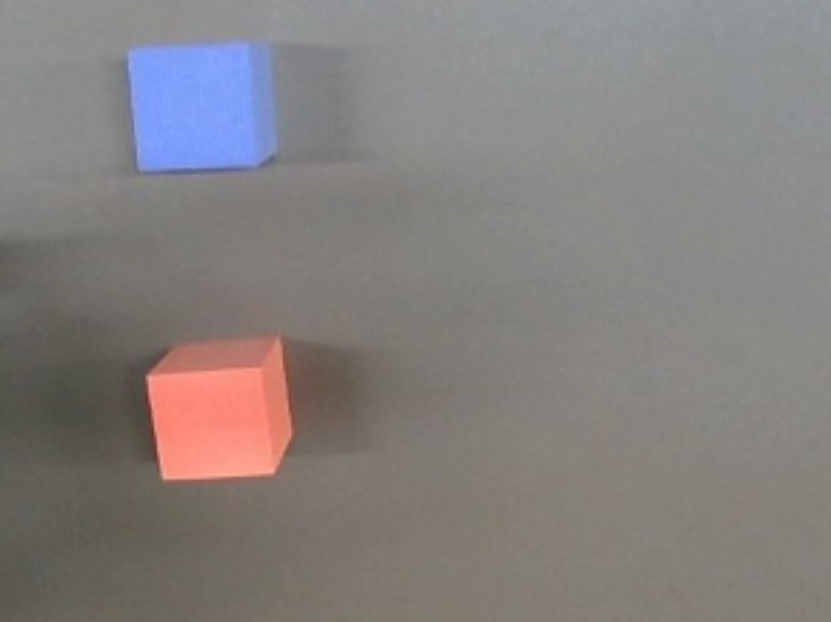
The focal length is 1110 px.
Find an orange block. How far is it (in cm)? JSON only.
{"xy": [215, 392], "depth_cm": 58.3}
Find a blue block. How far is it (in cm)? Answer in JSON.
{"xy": [204, 101], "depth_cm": 54.0}
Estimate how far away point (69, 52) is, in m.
0.60
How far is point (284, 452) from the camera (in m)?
0.61
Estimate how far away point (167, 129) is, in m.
0.55
